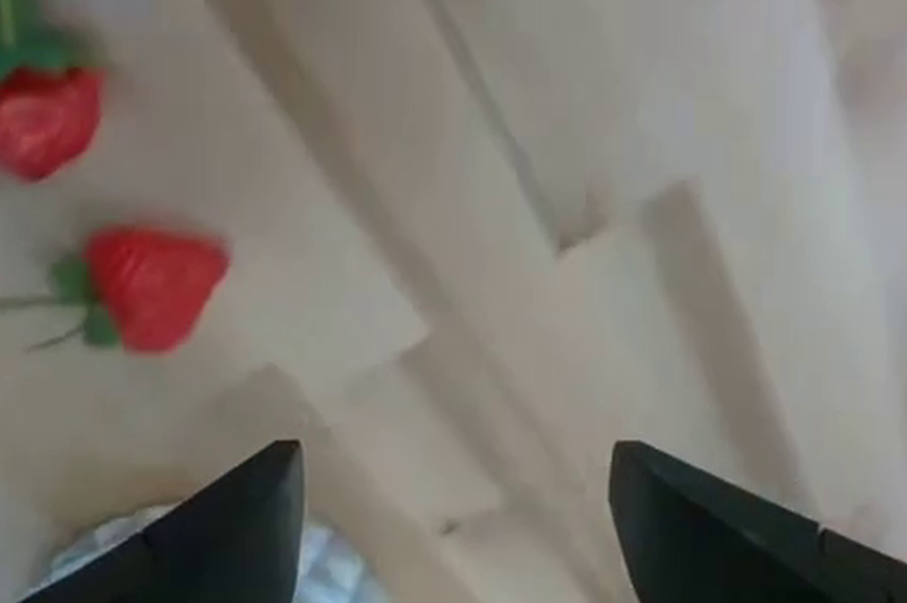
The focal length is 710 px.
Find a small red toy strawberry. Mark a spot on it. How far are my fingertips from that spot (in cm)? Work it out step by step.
Where the fingertips would meet: at (479, 472), depth ≈ 10.9 cm
Small red toy strawberry: at (144, 276), depth ≈ 17.2 cm
Ahead = object depth - fingertip depth = 17.2 - 10.9 = 6.3 cm
Right of the fingertips ≈ -7.5 cm
Down from the fingertips ≈ -3.7 cm
Straight-line distance = sqrt(ahead^2 + right^2 + down^2) = sqrt(6.3^2 + (-7.5)^2 + (-3.7)^2) = 10.5 cm
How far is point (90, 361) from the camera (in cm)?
20.1
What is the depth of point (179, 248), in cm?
17.8
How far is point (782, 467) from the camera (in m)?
0.270
